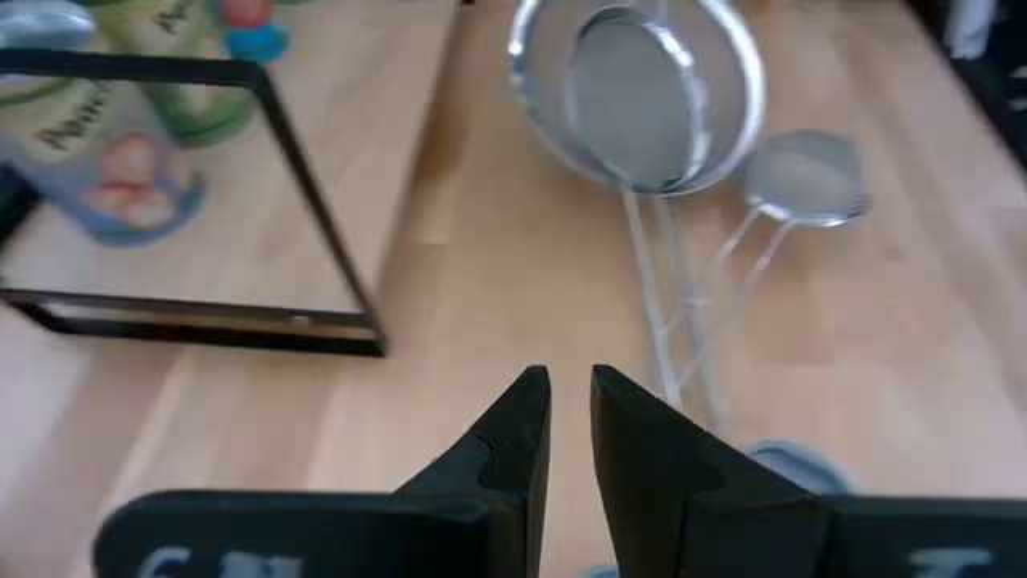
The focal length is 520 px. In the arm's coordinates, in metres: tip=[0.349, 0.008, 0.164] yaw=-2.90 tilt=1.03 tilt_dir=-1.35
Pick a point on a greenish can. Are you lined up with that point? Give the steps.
Greenish can: pixel (154, 26)
Where the gripper would land if lowered vertically: (531, 564)
Gap right in the picture: about -0.201 m
Gap up in the picture: about 0.226 m
Picture right, in the arm's axes = (cos(yaw), sin(yaw)) = (cos(-2.90), sin(-2.90)) = (-0.971, -0.239)
Picture up, in the arm's axes = (-sin(yaw), cos(yaw)) = (0.239, -0.971)
Move = gap right * picture right + gap up * picture up = -0.201 * (-0.971, -0.239) + 0.226 * (0.239, -0.971) = (0.249, -0.171) m
Goal = tip + move = (0.349, 0.008) + (0.249, -0.171) = (0.598, -0.163) m
Distance to move = sqrt(0.249^2 + (-0.171)^2) = 0.302 m
Lined up (within 0.02 m)? 0.302 >= 0.02, so no
